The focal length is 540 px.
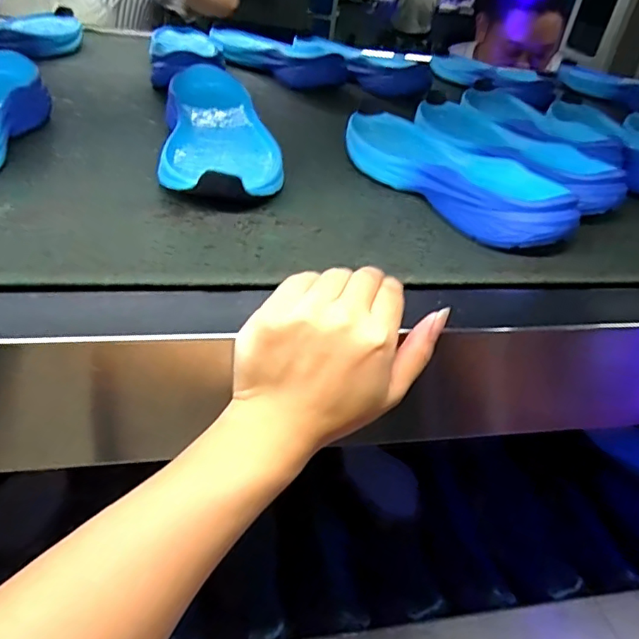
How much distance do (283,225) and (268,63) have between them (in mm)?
440

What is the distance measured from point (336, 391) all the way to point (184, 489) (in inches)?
3.34

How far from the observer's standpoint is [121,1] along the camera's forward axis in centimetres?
113.2

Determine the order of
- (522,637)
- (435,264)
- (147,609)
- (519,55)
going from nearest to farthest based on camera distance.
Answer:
(147,609) → (435,264) → (522,637) → (519,55)

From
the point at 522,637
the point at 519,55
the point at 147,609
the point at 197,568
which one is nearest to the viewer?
the point at 147,609

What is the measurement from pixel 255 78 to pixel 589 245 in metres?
0.52

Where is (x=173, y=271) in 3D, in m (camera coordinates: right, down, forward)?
(-0.090, -0.029, 0.331)

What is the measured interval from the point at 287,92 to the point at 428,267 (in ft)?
1.50

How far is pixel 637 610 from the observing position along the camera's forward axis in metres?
0.64

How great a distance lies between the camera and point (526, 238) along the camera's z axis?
0.39 metres

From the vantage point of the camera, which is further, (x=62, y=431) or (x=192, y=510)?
(x=62, y=431)

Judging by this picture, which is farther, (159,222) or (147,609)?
(159,222)

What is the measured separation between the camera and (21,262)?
1.065ft

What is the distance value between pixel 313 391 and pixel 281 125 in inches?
16.53

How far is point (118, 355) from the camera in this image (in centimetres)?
78.3

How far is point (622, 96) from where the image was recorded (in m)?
0.89

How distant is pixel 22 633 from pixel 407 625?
19.53 inches

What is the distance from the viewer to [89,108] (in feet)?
1.84

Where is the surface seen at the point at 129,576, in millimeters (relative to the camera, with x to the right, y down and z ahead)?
(-73, 98, 205)

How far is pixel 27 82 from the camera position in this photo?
47.5cm

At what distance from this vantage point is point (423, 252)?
39.2 centimetres

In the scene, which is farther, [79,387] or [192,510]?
[79,387]

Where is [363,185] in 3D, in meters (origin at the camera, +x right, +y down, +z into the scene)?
(0.040, -0.120, 0.481)
